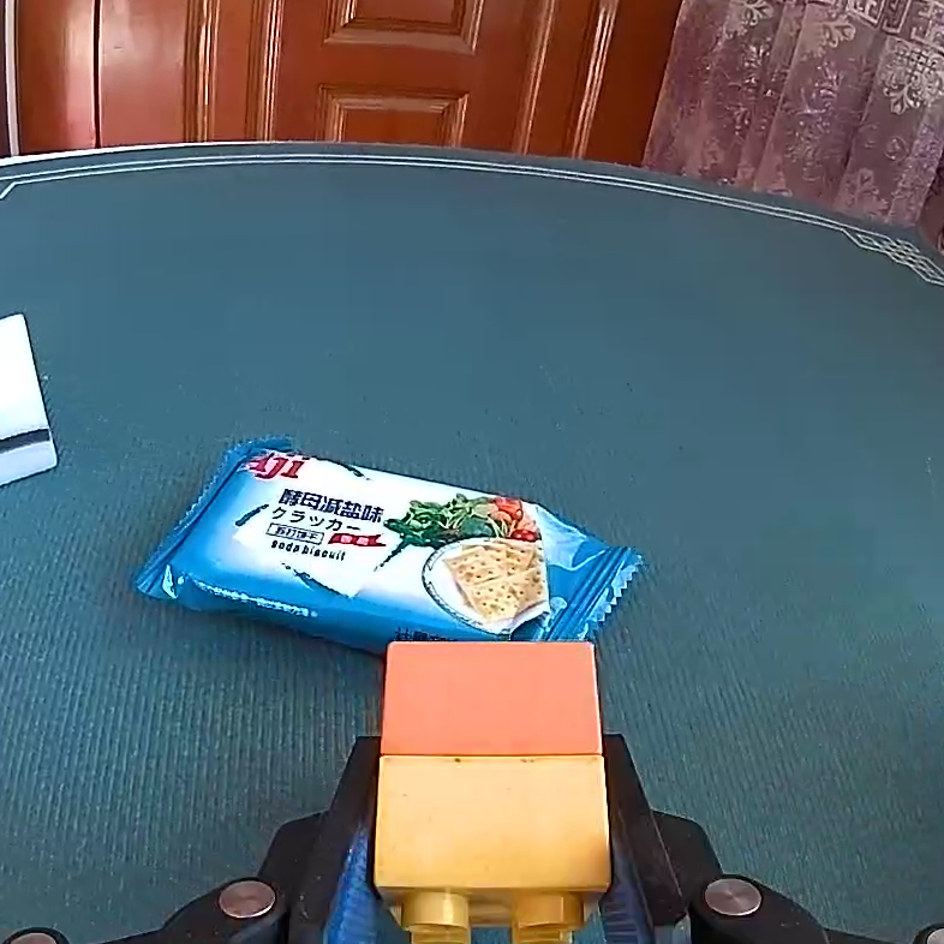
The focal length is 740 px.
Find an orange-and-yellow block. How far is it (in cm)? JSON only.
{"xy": [494, 834], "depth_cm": 9.4}
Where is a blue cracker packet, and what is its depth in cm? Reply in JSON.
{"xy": [360, 557], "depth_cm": 15.8}
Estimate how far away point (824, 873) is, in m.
0.146
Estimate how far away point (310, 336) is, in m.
0.250
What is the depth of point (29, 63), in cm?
63.6
